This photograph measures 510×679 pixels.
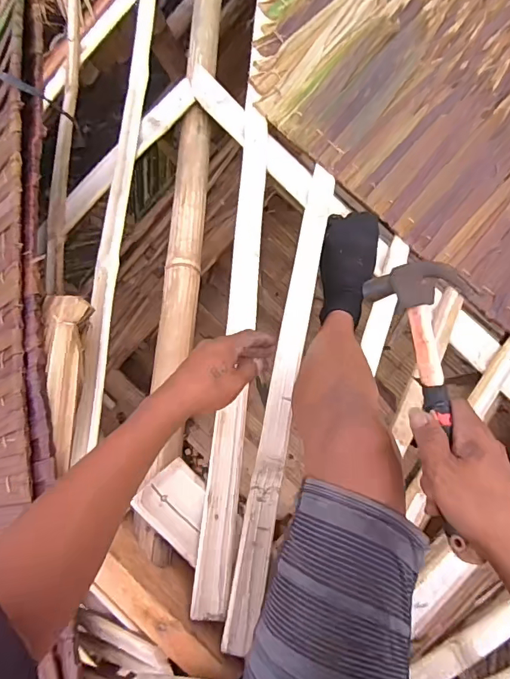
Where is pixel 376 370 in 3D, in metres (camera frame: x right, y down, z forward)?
(0.186, 0.048, 0.696)

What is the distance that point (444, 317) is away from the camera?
77.2cm

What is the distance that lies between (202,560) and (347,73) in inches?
33.69

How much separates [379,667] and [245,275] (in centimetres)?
50.5

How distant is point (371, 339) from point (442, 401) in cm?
32.7

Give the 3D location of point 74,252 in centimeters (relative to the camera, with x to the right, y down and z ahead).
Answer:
(-49.9, -24.0, 125.6)

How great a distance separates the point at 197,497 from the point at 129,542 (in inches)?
3.70

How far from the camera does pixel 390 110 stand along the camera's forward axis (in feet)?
2.769

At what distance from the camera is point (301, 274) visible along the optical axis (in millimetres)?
737

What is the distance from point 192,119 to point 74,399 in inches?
22.11

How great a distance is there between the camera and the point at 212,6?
0.992m

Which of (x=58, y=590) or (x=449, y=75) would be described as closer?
(x=58, y=590)

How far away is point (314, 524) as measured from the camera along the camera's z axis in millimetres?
404

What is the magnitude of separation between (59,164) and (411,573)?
3.093ft

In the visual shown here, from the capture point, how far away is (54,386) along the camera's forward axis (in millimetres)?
596

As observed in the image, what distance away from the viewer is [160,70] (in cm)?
185.8

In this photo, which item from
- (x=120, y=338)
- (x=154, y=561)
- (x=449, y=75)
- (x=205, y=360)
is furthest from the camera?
(x=120, y=338)

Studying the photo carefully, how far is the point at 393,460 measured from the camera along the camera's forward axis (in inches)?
16.73

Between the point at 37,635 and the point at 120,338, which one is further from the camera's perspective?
the point at 120,338

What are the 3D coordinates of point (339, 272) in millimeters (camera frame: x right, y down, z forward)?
(144, -114, 774)

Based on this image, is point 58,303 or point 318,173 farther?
point 318,173

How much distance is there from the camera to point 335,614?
382mm

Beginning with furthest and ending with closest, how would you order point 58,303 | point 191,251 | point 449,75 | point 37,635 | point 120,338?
point 120,338, point 449,75, point 191,251, point 58,303, point 37,635
